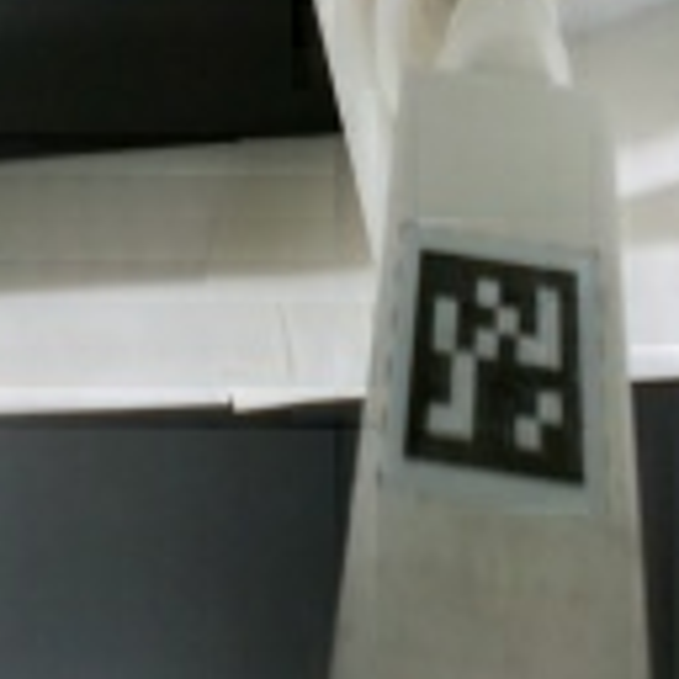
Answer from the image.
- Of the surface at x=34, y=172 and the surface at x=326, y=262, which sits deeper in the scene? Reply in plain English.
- The surface at x=34, y=172, I'd say.
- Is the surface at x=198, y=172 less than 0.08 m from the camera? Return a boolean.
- False
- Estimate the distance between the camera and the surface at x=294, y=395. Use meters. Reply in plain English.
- Depth: 0.189 m.
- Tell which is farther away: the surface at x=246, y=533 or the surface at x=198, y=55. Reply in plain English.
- Probably the surface at x=246, y=533.
